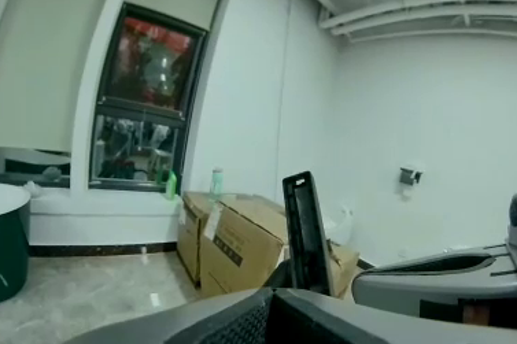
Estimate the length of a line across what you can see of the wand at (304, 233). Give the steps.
Real size: about 4.6 cm
Edges: (288, 235), (324, 232)
Apparent size = sqrt((324 - 288)^2 + (235 - 232)^2) = 36 px
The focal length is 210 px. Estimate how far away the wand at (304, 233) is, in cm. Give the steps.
Distance from the camera = focal length * real size / apparent size = 210 * 4.6 / 36 = 26.8 cm
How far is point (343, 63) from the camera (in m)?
2.244
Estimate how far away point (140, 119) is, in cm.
145.3
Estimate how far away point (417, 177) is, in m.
1.692
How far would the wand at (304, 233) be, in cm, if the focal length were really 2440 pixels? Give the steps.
Distance from the camera = focal length * real size / apparent size = 2440 * 4.6 / 36 = 311.8 cm
